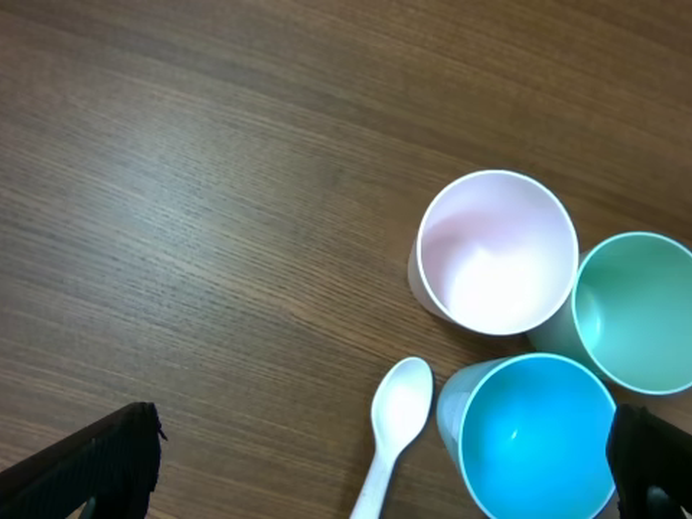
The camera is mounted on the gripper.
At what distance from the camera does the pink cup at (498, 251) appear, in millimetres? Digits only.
273
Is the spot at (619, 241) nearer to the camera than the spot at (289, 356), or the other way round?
spot at (619, 241)
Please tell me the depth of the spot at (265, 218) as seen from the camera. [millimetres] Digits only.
291
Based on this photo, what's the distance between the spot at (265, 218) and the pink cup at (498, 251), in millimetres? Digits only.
142
